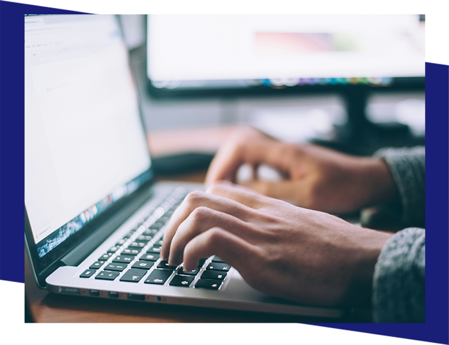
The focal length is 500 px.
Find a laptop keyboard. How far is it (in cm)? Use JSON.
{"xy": [147, 256], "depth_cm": 43.0}
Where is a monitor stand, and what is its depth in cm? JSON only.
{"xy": [366, 129], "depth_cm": 82.6}
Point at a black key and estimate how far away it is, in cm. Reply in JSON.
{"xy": [208, 284], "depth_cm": 39.1}
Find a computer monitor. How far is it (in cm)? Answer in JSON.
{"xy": [293, 54], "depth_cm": 76.5}
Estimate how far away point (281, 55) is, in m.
0.763
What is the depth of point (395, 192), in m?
0.548
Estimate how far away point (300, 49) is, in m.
0.764
